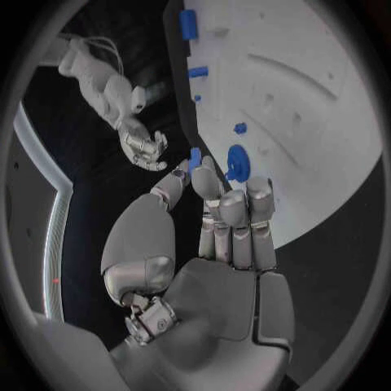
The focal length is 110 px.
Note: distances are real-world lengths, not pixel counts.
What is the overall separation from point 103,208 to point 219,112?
1106 mm

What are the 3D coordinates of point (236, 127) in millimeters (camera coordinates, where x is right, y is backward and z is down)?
(61, -153, -83)

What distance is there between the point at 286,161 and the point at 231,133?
11.9cm

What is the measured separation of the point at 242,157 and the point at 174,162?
791 millimetres

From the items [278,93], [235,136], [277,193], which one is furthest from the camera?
[235,136]

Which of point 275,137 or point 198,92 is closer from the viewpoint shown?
point 275,137

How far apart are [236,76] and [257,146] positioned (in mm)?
90

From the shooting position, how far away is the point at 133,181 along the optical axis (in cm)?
88.9

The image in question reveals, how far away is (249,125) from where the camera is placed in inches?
5.64

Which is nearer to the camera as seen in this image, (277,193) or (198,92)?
(277,193)

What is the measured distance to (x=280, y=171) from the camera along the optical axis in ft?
0.385

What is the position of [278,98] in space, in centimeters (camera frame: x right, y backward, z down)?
(8.2, -7.7, -7.8)

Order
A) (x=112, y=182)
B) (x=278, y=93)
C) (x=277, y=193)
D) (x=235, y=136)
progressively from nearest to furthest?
(x=278, y=93) → (x=277, y=193) → (x=235, y=136) → (x=112, y=182)

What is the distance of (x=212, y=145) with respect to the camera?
31.1cm

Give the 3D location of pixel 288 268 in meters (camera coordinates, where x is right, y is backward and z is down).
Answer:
(0.166, -0.145, 0.107)

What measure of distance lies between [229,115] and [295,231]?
188 mm

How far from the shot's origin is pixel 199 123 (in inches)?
13.90

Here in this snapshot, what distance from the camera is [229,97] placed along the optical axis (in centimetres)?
15.6

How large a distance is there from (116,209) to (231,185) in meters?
0.930

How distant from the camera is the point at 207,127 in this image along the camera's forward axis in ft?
0.991

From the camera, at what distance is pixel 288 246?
140mm

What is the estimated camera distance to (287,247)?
0.142m

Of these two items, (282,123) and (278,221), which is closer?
(282,123)
